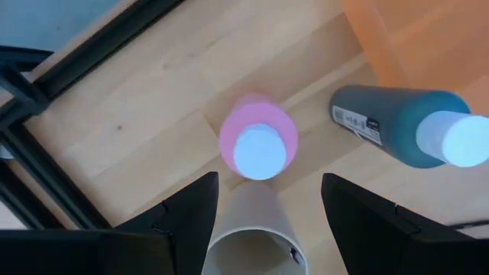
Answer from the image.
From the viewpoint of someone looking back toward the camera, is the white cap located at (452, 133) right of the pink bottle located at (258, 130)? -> no
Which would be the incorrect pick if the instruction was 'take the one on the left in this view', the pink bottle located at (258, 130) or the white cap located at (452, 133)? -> the white cap
